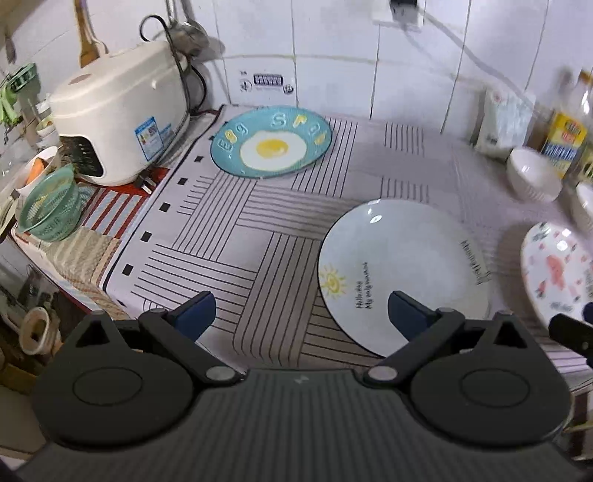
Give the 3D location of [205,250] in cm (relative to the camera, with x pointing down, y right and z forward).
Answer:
(2.1, -11.7, 32.6)

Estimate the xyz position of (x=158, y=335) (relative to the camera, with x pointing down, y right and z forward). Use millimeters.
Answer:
(32, -45, 74)

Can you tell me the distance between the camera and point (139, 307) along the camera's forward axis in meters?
0.282

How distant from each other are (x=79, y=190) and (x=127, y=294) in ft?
0.971

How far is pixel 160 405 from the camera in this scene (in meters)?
0.045

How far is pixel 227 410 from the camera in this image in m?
0.048

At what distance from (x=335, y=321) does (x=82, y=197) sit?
0.490m

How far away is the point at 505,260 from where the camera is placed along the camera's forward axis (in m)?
0.298

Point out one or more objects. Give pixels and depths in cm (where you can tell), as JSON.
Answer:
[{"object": "green basket", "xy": [50, 204]}, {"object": "blue fried-egg plate", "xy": [270, 142], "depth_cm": 44.9}, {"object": "pink-patterned plate", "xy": [559, 270]}, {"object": "white bag", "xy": [506, 124], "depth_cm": 36.9}, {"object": "white sun plate", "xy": [401, 272], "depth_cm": 29.7}, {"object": "white rice cooker", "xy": [118, 111], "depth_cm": 30.9}]

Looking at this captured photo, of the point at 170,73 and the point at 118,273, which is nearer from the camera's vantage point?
the point at 118,273

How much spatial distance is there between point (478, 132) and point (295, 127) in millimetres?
368

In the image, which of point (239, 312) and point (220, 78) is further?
point (220, 78)

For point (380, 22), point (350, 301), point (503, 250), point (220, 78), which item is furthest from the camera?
point (220, 78)

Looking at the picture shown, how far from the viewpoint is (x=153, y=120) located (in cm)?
37.3

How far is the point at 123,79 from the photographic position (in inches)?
11.43

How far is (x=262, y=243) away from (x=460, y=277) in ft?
0.798

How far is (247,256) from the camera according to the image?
12.61 inches

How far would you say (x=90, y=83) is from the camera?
264mm
